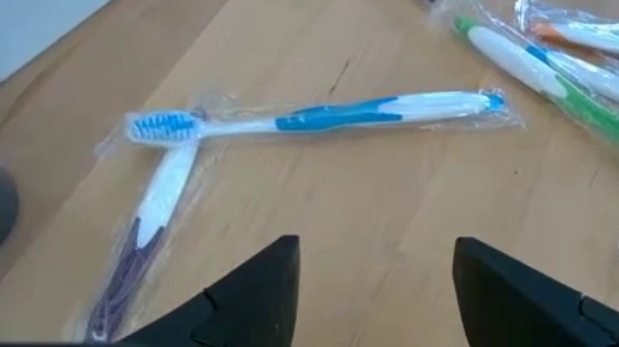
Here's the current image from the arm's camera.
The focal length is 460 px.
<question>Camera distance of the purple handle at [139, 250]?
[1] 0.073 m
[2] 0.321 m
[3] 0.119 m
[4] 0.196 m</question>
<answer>[4] 0.196 m</answer>
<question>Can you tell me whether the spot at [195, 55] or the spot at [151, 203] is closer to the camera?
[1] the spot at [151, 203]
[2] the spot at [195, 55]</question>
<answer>[1] the spot at [151, 203]</answer>
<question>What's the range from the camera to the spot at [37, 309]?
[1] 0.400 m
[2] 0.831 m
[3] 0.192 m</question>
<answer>[3] 0.192 m</answer>
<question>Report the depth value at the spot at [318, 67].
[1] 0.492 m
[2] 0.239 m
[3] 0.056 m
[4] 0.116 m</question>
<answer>[2] 0.239 m</answer>
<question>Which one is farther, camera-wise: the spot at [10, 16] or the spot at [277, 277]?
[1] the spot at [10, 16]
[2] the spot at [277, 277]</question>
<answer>[1] the spot at [10, 16]</answer>
